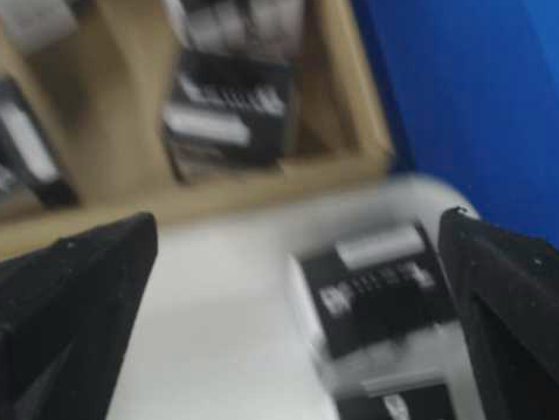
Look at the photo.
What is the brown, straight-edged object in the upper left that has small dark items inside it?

It is an open cardboard box.

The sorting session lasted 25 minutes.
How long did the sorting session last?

25 minutes

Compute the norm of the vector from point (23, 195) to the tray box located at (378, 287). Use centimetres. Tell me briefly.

approx 15.8 cm

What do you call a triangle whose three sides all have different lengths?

It is called a scalene triangle.

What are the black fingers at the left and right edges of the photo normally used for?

Gripping and picking things up

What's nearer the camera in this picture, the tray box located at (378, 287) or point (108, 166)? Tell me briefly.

Looks like the tray box located at (378, 287).

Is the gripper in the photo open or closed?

It is open

